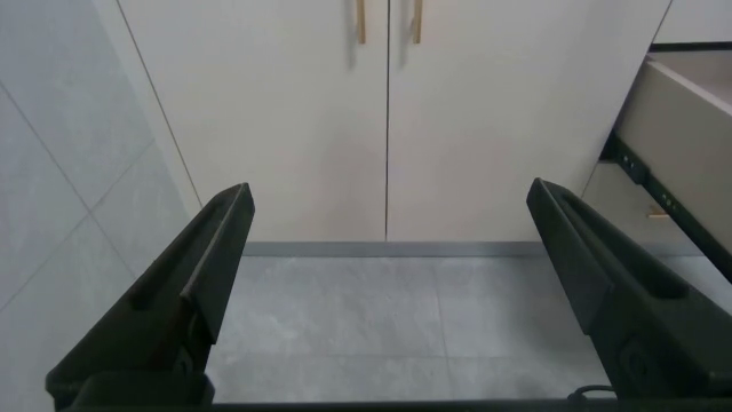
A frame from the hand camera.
When the cabinet doors near [389, 103] and the spot at pixel [310, 315] are compared by distance to the camera, the closer is the cabinet doors near [389, 103].
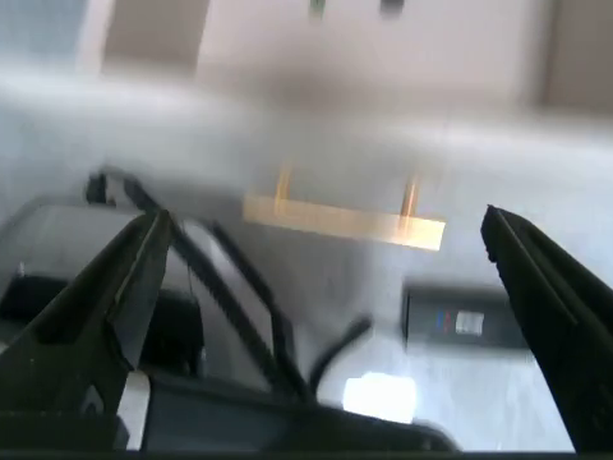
When the spot at pixel [333, 327] and the spot at pixel [58, 248] are compared by distance to the camera, the closer is the spot at pixel [58, 248].
